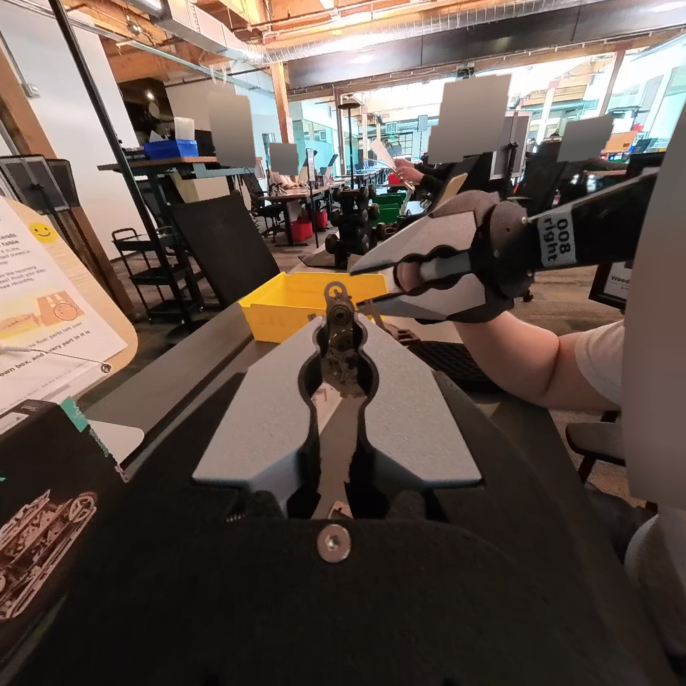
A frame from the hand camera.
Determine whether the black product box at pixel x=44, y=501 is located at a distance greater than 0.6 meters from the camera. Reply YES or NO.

NO

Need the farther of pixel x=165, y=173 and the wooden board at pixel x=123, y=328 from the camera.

Looks like pixel x=165, y=173.

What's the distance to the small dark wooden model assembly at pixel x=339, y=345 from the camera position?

0.15 meters or so.

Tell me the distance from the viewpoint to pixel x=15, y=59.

The camera is 3.31 meters from pixel x=15, y=59.

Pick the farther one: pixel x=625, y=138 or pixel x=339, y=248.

It's pixel x=625, y=138.

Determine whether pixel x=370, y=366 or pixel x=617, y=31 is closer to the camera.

It looks like pixel x=370, y=366 is nearer.

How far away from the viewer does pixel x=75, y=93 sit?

Somewhere near 3.86 meters.

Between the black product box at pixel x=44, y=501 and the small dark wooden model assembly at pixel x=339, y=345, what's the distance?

approx 0.32 meters

